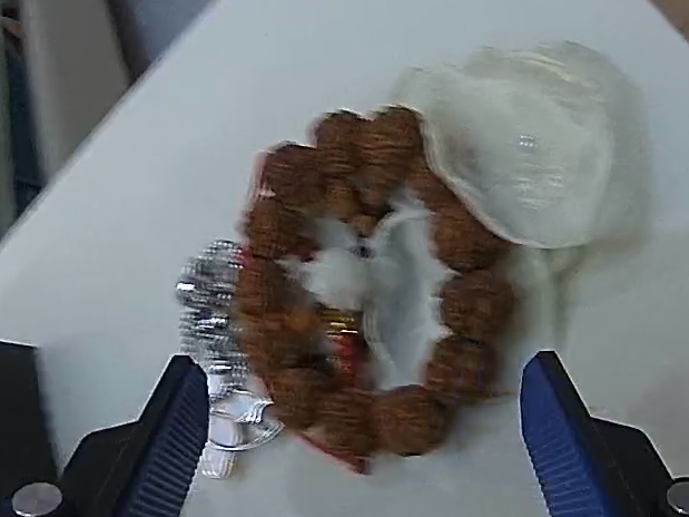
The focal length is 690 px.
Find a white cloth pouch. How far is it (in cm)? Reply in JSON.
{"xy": [538, 149], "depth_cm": 17.6}
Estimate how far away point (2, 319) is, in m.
0.32
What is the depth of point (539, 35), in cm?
18.8
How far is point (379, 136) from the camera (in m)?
0.19
